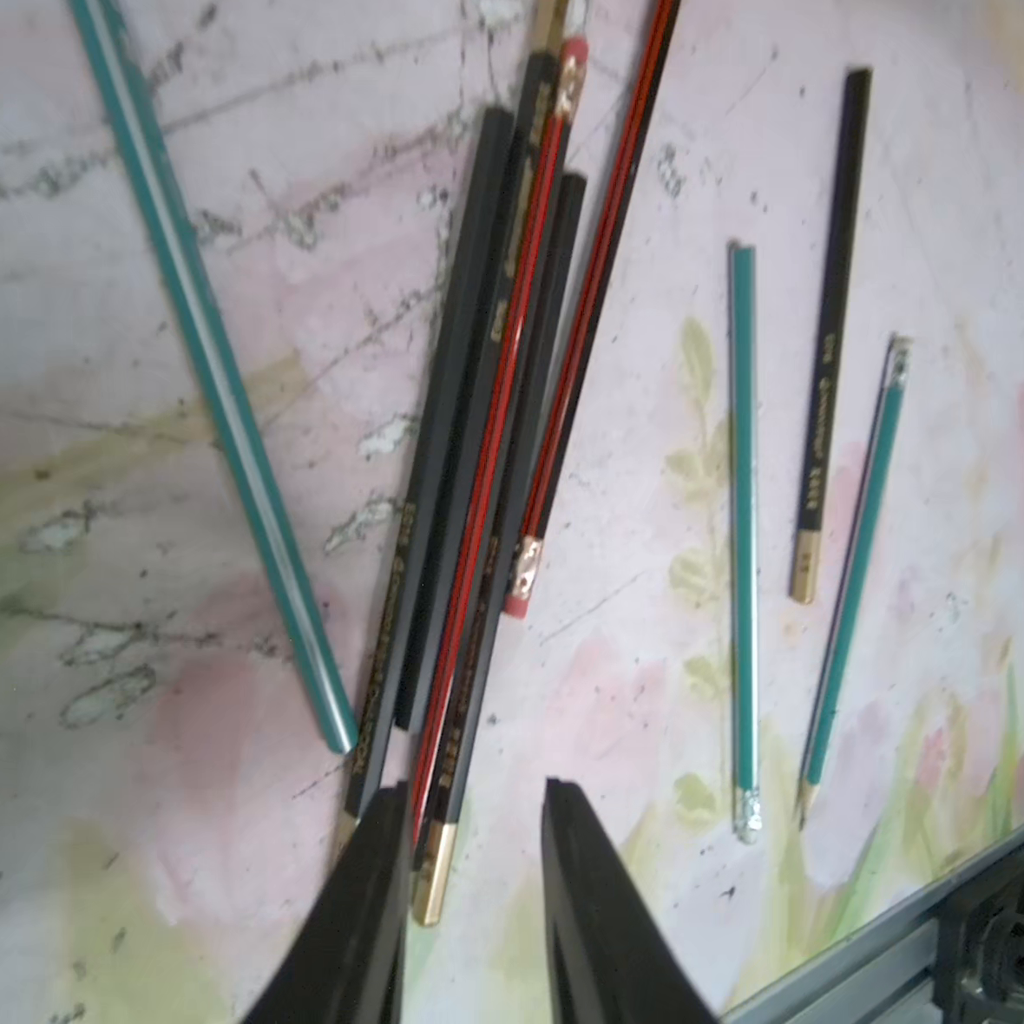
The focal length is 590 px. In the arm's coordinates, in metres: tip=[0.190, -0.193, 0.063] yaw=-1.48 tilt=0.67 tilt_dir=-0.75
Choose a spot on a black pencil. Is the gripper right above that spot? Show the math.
Black pencil: pixel (856, 93)
Spot straight below the gripper: (381, 722)
Gap right in the picture: about 0.178 m
Gap up in the picture: about 0.178 m
Picture right, in the arm's axes = (cos(yaw), sin(yaw)) = (cos(-1.48), sin(-1.48)) = (0.091, -0.996)
Picture up, in the arm's axes = (-sin(yaw), cos(yaw)) = (0.996, 0.091)
Move = gap right * picture right + gap up * picture up = 0.178 * (0.091, -0.996) + 0.178 * (0.996, 0.091) = (0.193, -0.161) m
Goal = tip + move = (0.190, -0.193) + (0.193, -0.161) = (0.383, -0.354) m
Length of the move = sqrt(0.193^2 + (-0.161)^2) = 0.251 m
Lined up (within 0.02 m)? 0.251 >= 0.02, so no
